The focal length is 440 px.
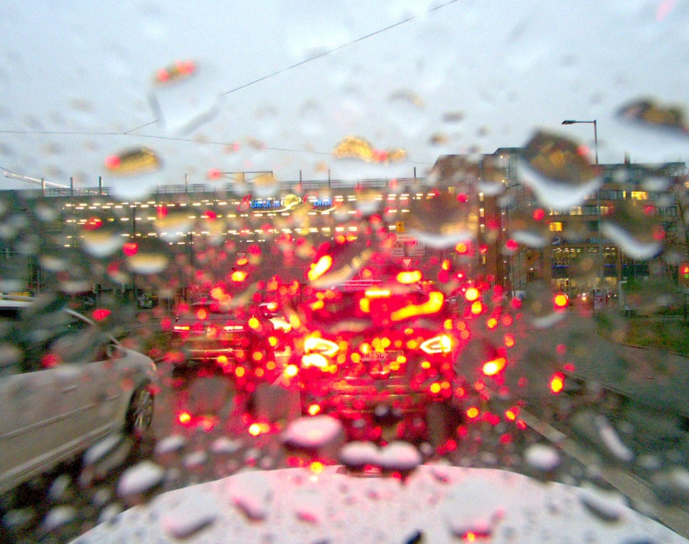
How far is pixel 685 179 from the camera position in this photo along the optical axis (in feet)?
46.4

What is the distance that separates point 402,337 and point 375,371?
472mm

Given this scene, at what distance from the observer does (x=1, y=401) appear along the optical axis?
3164 mm

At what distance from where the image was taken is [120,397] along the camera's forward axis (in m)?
4.66

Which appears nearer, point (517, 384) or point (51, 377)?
point (51, 377)

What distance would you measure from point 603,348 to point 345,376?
837 centimetres

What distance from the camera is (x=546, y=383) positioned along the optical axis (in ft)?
24.8

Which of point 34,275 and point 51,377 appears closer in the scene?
point 51,377

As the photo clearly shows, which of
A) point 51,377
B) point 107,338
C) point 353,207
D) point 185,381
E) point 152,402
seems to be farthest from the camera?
point 353,207

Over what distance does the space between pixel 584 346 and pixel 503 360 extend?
102 inches

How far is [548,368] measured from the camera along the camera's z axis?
28.5 feet

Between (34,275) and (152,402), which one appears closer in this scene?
(152,402)

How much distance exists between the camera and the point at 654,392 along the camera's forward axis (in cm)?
618

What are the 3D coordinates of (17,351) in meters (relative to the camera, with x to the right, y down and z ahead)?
(-2.49, 0.61, 3.49)

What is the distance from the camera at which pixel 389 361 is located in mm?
4721

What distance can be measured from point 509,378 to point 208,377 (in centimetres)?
639

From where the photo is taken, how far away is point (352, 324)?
15.9 ft

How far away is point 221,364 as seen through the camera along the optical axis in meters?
10.0

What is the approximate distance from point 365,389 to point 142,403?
262cm

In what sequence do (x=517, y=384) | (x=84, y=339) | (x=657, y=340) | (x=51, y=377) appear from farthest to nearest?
(x=657, y=340), (x=517, y=384), (x=84, y=339), (x=51, y=377)

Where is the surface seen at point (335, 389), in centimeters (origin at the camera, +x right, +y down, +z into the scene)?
(-8, 122, 460)

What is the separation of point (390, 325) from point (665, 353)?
774 centimetres

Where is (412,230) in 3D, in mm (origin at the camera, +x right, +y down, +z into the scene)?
(4295, -2504, 27218)
